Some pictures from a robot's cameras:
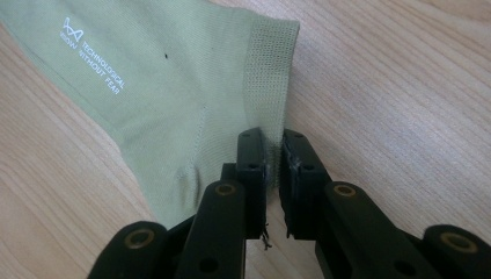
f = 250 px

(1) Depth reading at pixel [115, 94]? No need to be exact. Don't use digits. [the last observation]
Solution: Ten centimetres.
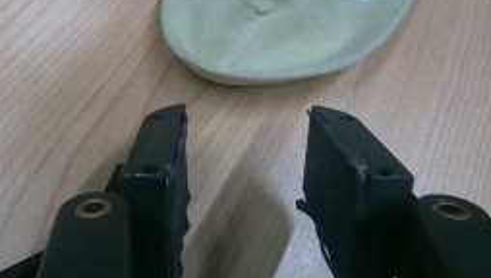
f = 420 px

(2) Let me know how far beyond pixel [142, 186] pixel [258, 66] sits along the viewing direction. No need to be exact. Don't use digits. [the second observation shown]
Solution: Six centimetres.
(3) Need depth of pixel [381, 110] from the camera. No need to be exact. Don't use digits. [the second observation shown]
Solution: Fourteen centimetres.
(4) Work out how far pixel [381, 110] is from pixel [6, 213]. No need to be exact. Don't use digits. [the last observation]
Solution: Eleven centimetres.
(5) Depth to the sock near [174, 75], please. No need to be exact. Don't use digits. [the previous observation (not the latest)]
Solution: Ten centimetres.
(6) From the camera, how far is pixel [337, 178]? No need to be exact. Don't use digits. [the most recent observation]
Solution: Eight centimetres.
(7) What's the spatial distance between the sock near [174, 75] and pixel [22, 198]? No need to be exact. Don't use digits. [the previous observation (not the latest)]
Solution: Eleven centimetres.
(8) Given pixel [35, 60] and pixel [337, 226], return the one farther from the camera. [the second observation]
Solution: Pixel [35, 60].
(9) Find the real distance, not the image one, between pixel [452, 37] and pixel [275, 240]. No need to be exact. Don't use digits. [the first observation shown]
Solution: Twelve centimetres.
